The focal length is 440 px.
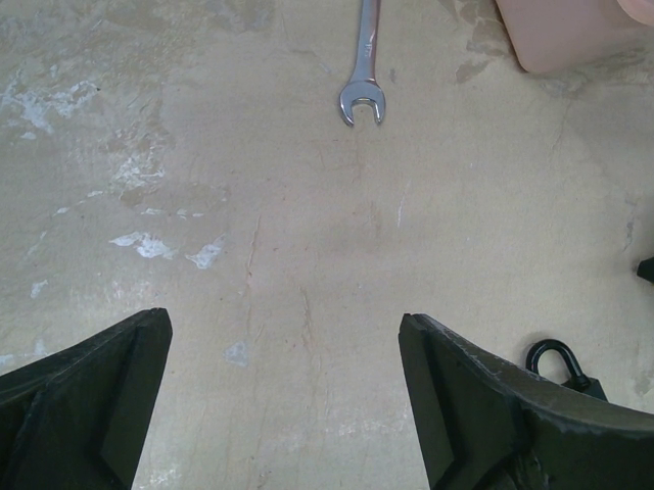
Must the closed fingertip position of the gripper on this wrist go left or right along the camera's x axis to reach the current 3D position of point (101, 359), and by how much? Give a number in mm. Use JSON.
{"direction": "left", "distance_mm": 36}

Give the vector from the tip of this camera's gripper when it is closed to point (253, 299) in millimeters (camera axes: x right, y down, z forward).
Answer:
(-36, 12, 151)

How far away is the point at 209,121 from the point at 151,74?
0.050 metres

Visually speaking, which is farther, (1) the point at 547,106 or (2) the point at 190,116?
(1) the point at 547,106

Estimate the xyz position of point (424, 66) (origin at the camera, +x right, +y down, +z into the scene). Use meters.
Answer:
(0.074, -0.137, 0.342)

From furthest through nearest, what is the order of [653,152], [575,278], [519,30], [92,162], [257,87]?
1. [653,152]
2. [575,278]
3. [519,30]
4. [257,87]
5. [92,162]

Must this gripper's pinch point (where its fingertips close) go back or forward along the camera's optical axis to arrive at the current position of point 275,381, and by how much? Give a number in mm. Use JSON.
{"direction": "forward", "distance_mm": 150}

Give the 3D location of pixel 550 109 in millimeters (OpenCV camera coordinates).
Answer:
(181, -110, 365)

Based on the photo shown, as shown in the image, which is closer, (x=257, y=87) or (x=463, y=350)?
(x=463, y=350)

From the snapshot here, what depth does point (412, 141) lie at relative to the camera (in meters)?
0.334

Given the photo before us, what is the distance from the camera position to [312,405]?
0.302m

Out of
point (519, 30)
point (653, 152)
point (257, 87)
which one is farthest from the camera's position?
point (653, 152)

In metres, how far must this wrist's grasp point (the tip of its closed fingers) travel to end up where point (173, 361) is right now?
0.169

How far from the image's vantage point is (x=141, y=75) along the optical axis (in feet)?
0.959

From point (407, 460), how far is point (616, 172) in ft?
0.952

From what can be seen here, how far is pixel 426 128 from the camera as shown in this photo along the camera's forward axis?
0.338 metres

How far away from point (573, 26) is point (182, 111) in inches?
10.42

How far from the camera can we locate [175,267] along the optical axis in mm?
288

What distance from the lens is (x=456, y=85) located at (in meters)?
0.347

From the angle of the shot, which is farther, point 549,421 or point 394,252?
point 394,252

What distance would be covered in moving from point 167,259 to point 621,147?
37.7 centimetres

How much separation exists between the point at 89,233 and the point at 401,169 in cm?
22.1

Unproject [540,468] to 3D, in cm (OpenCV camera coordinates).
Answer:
(3.1, 3.2, 6.4)

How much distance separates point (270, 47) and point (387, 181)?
12.9cm

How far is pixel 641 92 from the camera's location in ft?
1.269

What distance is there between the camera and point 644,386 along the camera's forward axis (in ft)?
1.198

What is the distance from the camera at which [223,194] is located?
29.9 centimetres
